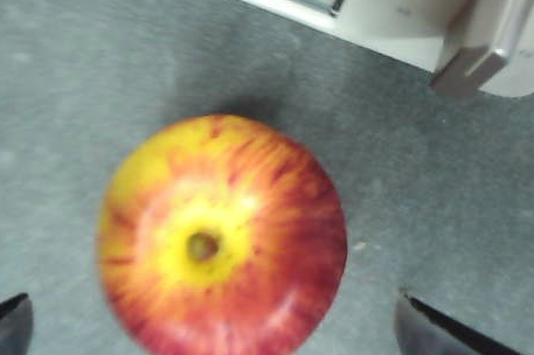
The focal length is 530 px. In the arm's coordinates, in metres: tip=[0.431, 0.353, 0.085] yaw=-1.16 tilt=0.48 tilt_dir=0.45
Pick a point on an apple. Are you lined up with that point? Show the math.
Apple: pixel (223, 234)
Going straight down, the gripper lands at: (220, 307)
Error right in the picture ~ 0.001 m
Error up in the picture ~ 0.019 m
Picture right, in the arm's axes = (cos(yaw), sin(yaw)) = (cos(-1.16), sin(-1.16)) = (0.399, -0.917)
Picture up, in the arm's axes = (-sin(yaw), cos(yaw)) = (0.917, 0.399)
Move = error right * picture right + error up * picture up = 0.001 * (0.399, -0.917) + 0.019 * (0.917, 0.399) = (0.018, 0.007) m
New position = tip + move = (0.431, 0.353) + (0.018, 0.007) = (0.449, 0.360) m
Length of the move = sqrt(0.018**2 + 0.007**2) = 0.019 m
Lined up (within 0.02 m)? 0.019 < 0.02, so yes
